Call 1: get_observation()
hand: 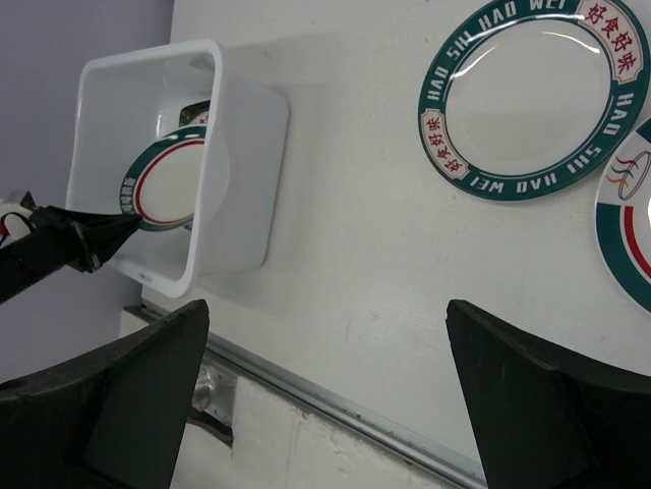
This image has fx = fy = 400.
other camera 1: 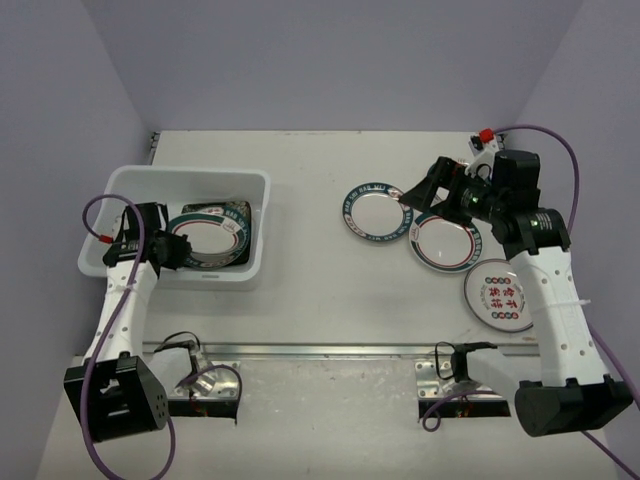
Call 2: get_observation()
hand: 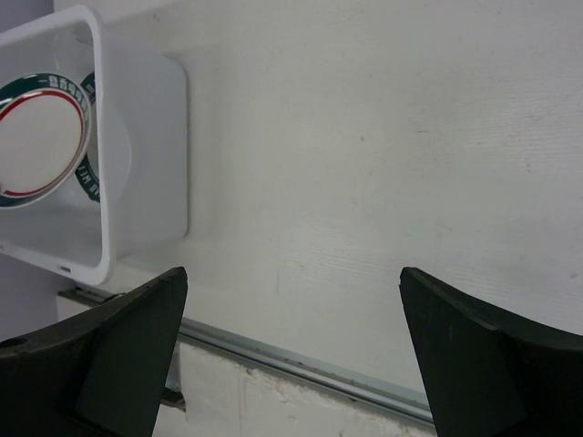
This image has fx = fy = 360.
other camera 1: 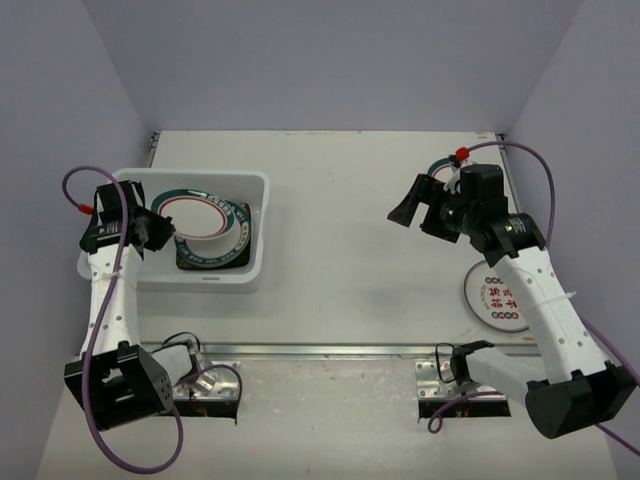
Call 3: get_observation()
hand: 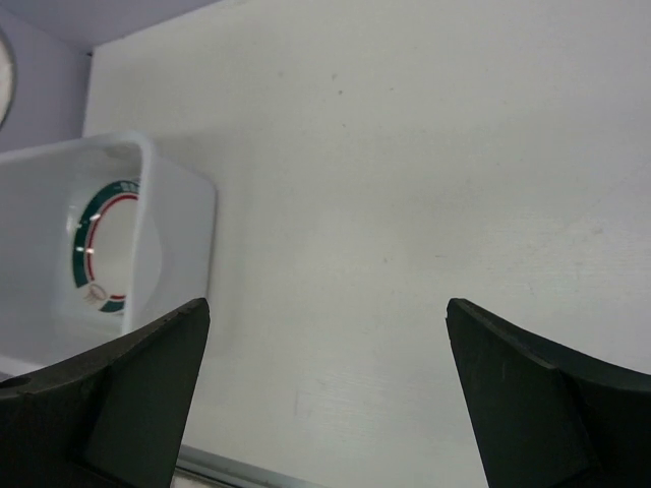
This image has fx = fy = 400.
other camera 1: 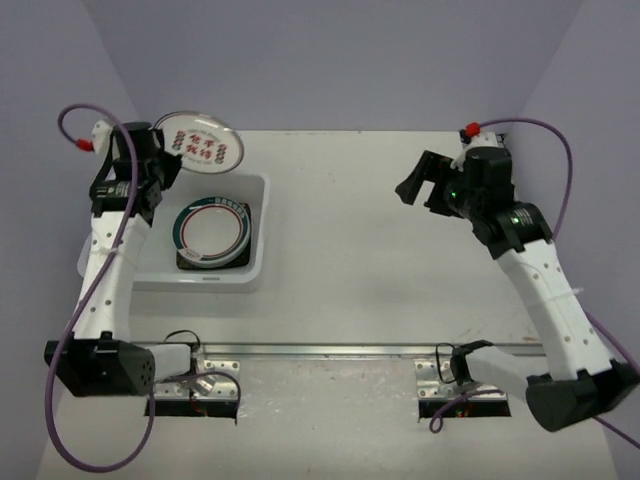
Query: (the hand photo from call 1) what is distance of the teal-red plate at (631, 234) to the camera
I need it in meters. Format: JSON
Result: {"estimate_m": 0.327}
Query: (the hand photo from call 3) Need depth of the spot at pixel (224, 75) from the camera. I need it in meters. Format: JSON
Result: {"estimate_m": 0.623}
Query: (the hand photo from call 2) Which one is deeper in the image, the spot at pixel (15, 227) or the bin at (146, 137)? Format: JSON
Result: {"estimate": "spot at pixel (15, 227)"}
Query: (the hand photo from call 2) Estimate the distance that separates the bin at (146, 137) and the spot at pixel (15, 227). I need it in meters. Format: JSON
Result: {"estimate_m": 0.367}
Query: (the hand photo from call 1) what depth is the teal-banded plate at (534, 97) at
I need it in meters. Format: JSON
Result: {"estimate_m": 0.378}
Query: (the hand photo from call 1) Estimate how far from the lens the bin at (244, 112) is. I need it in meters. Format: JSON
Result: {"estimate_m": 0.493}
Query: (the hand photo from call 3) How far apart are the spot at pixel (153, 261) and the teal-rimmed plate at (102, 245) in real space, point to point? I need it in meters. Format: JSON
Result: {"estimate_m": 0.231}
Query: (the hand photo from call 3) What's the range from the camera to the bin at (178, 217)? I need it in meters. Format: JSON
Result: {"estimate_m": 0.507}
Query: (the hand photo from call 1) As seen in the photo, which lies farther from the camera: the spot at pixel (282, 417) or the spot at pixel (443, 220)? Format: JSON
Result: {"estimate": "spot at pixel (282, 417)"}
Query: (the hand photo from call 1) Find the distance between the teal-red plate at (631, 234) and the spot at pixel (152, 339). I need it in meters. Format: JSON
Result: {"estimate_m": 0.372}
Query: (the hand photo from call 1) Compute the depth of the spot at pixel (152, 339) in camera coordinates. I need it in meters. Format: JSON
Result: {"estimate_m": 0.104}
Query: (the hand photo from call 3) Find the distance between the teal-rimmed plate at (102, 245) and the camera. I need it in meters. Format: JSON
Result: {"estimate_m": 0.635}
